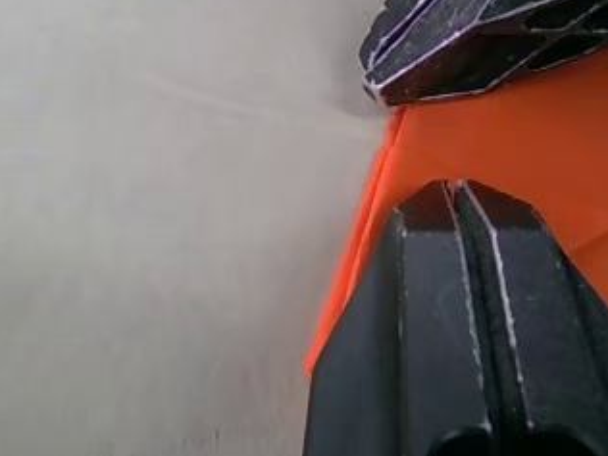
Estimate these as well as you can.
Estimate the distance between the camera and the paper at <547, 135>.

4.4 inches.

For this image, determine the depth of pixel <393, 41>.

4.3 inches.

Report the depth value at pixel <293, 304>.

4.1 inches.

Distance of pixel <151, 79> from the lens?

4.8 inches.

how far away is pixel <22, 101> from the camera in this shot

4.7 inches.

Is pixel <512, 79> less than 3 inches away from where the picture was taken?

Nope.

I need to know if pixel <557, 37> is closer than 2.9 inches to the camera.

Nope.

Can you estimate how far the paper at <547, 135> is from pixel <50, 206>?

2.9 inches.

